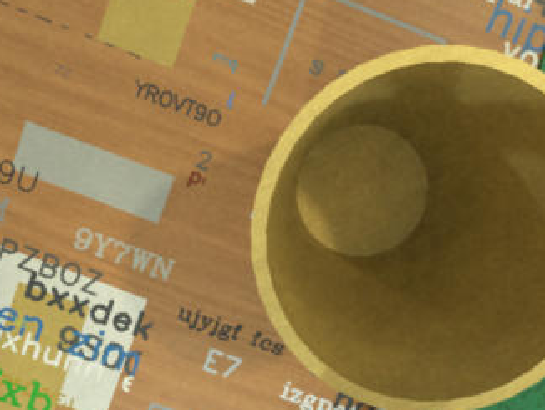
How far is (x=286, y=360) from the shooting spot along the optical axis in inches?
10.06

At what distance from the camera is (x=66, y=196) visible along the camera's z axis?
0.248m

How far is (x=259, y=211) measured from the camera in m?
0.137

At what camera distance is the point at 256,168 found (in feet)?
0.812

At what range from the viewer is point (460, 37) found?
0.800 feet

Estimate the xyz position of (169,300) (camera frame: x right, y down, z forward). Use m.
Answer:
(-0.038, 0.035, 0.252)

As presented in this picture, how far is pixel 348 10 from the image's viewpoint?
24.2 centimetres

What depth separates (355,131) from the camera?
0.243 m

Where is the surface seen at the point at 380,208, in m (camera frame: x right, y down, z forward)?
(0.038, 0.001, 0.246)

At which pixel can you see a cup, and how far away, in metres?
(437, 230), 0.228 metres

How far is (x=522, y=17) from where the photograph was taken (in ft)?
0.799
